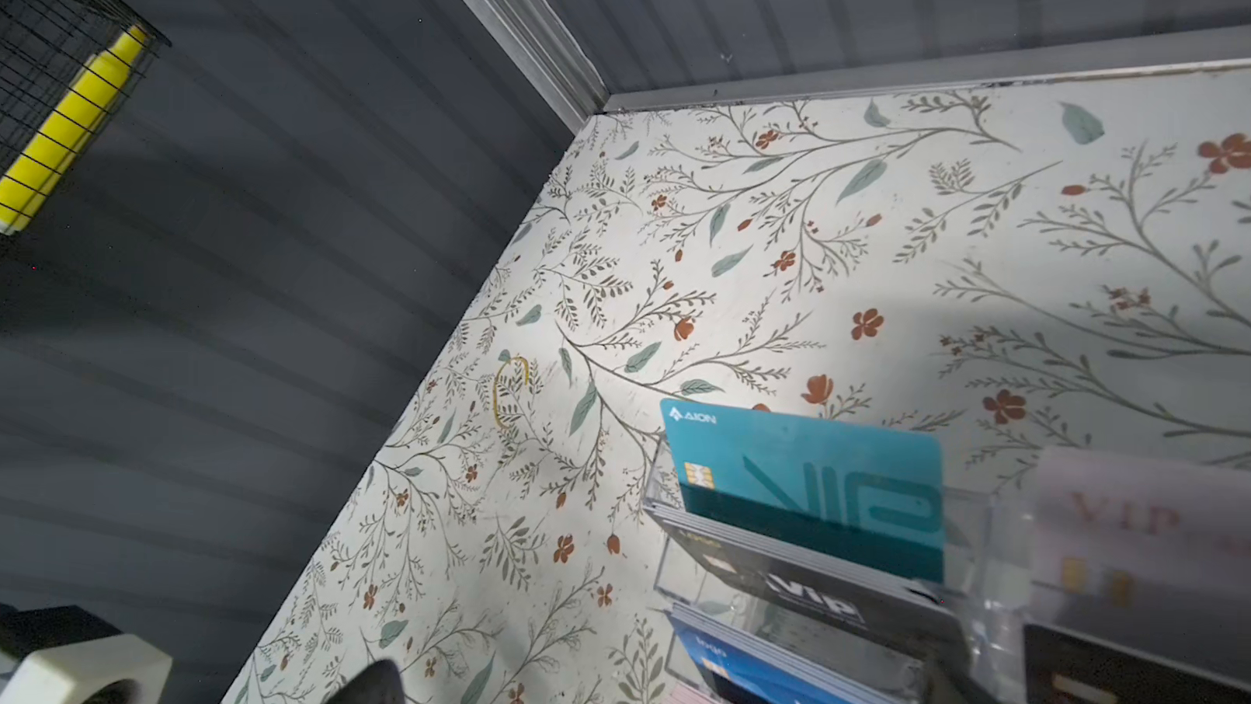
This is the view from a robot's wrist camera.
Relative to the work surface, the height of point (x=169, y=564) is eighty-one millimetres.
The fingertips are one hundred forty-six millimetres off the work surface.
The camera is two hundred thirty-four millimetres above the work surface.
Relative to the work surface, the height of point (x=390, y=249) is seventy-one millimetres.
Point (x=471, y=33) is one hundred fourteen millimetres above the work surface.
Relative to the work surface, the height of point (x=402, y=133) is one hundred sixteen millimetres.
